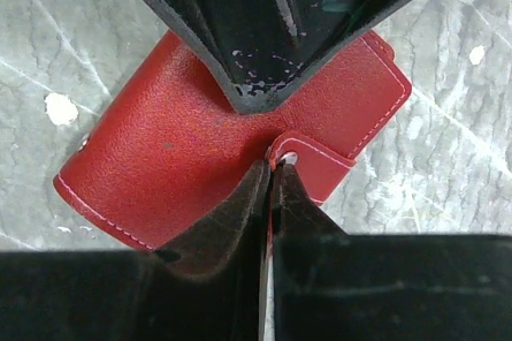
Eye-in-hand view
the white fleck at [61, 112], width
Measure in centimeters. Maybe 1.1 cm.
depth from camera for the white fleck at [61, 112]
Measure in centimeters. It's 14.6 cm away.
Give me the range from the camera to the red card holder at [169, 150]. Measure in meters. Estimated at 0.143 m.
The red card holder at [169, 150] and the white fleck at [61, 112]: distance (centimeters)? Estimated: 3.8 cm.
